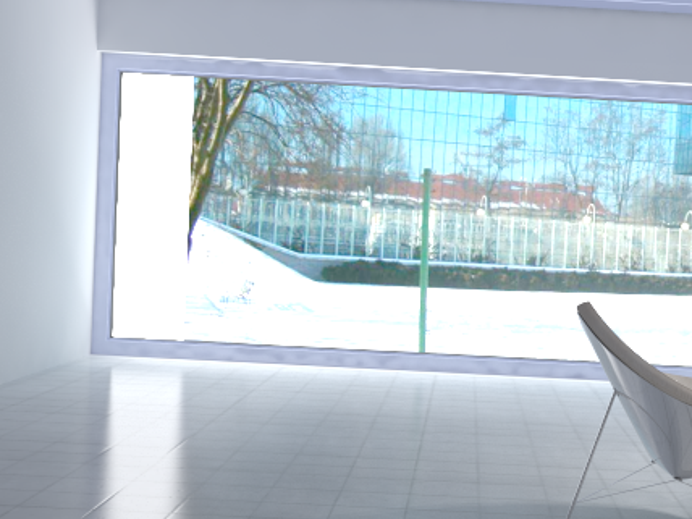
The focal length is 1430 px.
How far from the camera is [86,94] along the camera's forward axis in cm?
941

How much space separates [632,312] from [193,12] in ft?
13.5

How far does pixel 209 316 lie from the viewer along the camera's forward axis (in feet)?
37.4

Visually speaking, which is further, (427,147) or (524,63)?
(427,147)

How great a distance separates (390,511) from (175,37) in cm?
539

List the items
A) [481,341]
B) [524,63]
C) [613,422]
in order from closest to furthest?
[613,422] → [524,63] → [481,341]

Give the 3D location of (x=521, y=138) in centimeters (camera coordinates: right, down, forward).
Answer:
(137, -95, 1116)

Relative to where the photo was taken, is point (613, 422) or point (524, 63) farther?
point (524, 63)

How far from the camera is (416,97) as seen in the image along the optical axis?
11.2 metres

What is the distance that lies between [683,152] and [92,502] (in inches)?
287

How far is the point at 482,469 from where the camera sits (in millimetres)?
5774

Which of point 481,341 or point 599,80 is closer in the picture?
point 599,80

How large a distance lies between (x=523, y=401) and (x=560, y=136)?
355cm

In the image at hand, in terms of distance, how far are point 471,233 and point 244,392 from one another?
3.63m

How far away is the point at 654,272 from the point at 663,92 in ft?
6.78

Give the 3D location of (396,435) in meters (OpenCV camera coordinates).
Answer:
(0.24, 0.82, 6.63)

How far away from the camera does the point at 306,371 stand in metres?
9.30

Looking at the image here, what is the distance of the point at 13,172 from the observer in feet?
26.3

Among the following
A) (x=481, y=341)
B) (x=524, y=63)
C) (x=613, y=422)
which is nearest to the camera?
(x=613, y=422)

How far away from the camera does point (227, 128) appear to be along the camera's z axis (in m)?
11.3

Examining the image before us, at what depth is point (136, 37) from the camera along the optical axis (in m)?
9.59

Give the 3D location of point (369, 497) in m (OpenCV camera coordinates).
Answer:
(0.08, 0.85, 5.11)

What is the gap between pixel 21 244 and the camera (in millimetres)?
8222
